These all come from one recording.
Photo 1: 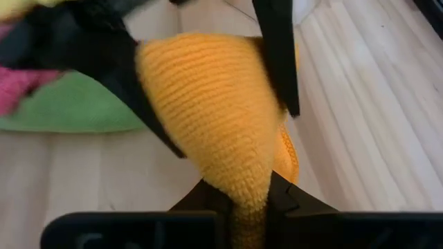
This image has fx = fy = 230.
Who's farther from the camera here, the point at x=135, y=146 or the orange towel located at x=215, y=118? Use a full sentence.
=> Of the pair the point at x=135, y=146 and the orange towel located at x=215, y=118, the one farther out is the point at x=135, y=146.
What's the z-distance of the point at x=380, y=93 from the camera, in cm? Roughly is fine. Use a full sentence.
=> Measured from the camera, the point at x=380, y=93 is 28 centimeters away.
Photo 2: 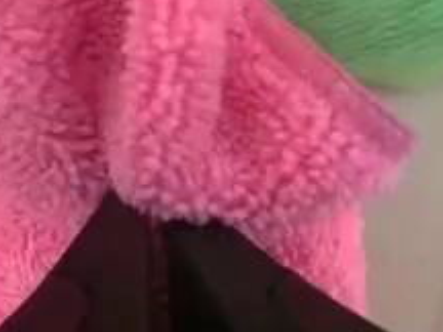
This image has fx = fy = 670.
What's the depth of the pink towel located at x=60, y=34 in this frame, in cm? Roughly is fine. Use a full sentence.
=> From the lens, the pink towel located at x=60, y=34 is about 10 centimeters away.
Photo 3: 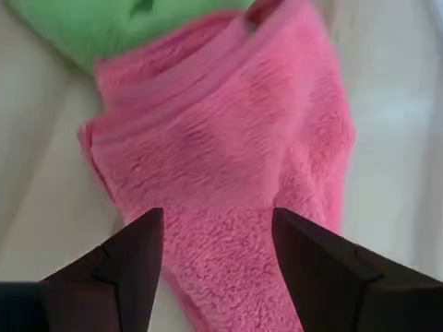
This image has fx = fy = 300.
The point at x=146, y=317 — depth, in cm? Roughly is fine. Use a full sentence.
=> The estimated depth of the point at x=146, y=317 from the camera is 8 centimeters.
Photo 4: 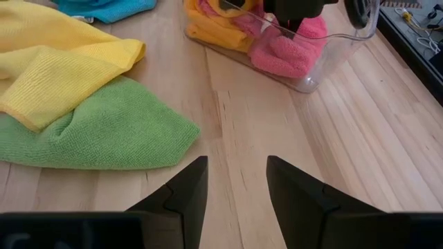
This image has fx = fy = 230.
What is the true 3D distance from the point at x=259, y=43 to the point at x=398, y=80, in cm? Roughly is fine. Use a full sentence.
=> The point at x=398, y=80 lies at a distance from the point at x=259, y=43 of about 27 centimeters.
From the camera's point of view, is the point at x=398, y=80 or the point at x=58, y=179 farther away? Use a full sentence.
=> Looking at the point at x=58, y=179 and the point at x=398, y=80, the one further back is the point at x=398, y=80.
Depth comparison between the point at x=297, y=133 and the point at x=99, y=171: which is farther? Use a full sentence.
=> When the point at x=297, y=133 and the point at x=99, y=171 are compared by camera distance, the farther is the point at x=297, y=133.
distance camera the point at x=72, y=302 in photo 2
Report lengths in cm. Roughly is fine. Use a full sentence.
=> From where the picture was taken, the point at x=72, y=302 in photo 2 is about 7 centimeters away.
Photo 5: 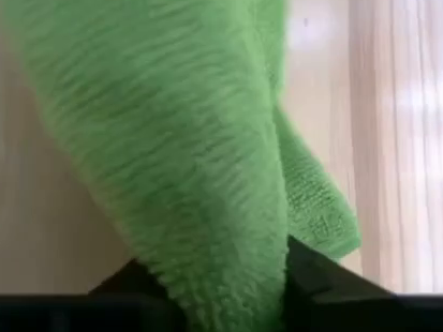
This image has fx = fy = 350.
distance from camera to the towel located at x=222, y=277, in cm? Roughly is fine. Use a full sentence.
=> The estimated depth of the towel located at x=222, y=277 from the camera is 7 centimeters.
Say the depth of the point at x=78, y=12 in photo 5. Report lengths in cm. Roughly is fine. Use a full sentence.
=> The point at x=78, y=12 in photo 5 is at a depth of 7 centimeters.
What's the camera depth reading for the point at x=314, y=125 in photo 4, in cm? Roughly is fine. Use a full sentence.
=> The point at x=314, y=125 in photo 4 lies at roughly 30 centimeters from the camera.
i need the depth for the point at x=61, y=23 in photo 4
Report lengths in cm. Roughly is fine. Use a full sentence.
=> The point at x=61, y=23 in photo 4 has a depth from the camera of 26 centimeters.
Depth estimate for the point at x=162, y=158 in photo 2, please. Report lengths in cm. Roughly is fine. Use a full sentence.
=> The distance between the lens and the point at x=162, y=158 in photo 2 is 9 centimeters.
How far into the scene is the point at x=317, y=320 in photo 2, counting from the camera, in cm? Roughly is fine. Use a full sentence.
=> The distance from the camera to the point at x=317, y=320 in photo 2 comes out to 7 centimeters.
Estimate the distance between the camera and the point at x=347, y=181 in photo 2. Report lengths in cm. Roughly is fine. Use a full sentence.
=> In camera coordinates, the point at x=347, y=181 in photo 2 has a depth of 10 centimeters.
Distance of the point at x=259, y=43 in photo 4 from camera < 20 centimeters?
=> no
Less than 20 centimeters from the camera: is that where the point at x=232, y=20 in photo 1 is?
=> no
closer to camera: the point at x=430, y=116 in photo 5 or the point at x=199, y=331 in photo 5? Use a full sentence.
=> Between the point at x=430, y=116 in photo 5 and the point at x=199, y=331 in photo 5, the one that comes first in depth is the point at x=199, y=331 in photo 5.
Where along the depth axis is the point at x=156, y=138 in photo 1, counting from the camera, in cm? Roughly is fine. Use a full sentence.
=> The camera is separated from the point at x=156, y=138 in photo 1 by 22 centimeters.
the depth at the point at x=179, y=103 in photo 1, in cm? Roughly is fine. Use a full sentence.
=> In camera coordinates, the point at x=179, y=103 in photo 1 has a depth of 7 centimeters.
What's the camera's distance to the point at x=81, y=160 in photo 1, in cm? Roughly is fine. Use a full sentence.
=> Looking through the camera, the point at x=81, y=160 in photo 1 is about 20 centimeters away.
